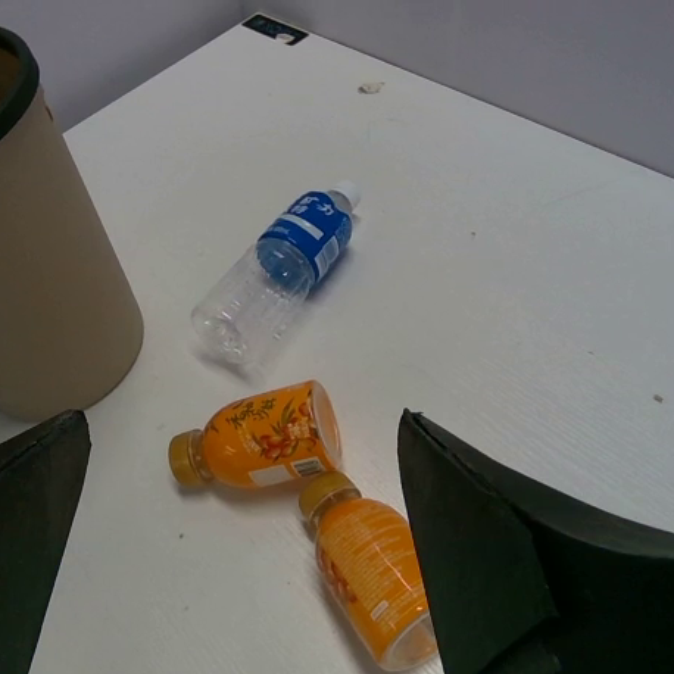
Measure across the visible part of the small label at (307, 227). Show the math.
Physical span ≈ 5.9 cm
Endpoints: (286, 212), (341, 252)
Span in pixels = sqrt((341 - 286)^2 + (252 - 212)^2) = 68 px
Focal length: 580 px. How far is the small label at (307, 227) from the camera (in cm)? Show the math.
Depth = focal length * physical span / span in pixels = 580 * 5.9 / 68 = 50.3 cm
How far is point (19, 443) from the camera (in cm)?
11.4
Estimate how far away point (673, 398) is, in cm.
41.5
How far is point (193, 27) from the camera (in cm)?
82.4
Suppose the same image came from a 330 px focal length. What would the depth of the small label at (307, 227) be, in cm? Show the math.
Depth = focal length * physical span / span in pixels = 330 * 5.9 / 68 = 28.6 cm
